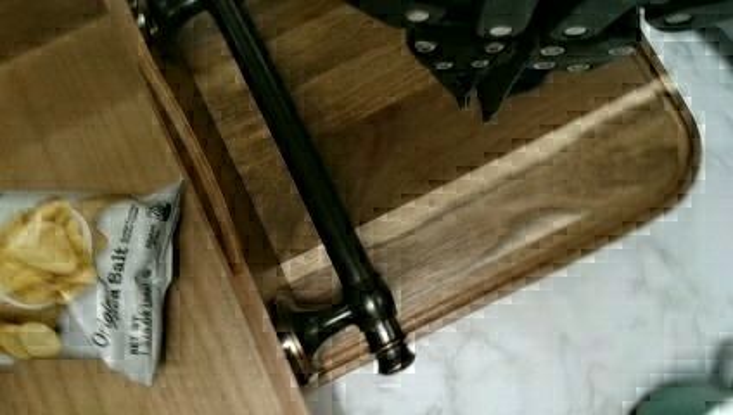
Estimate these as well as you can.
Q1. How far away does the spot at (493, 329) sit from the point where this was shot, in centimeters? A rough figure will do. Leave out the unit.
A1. 39

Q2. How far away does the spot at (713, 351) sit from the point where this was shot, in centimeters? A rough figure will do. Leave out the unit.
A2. 38

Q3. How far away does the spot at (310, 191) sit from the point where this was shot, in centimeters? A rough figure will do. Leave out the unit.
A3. 33

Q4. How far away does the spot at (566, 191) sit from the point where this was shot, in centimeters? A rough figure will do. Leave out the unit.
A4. 39

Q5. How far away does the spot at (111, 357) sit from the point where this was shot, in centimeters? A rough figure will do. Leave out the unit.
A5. 33

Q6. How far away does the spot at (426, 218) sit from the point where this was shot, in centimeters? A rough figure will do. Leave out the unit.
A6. 39

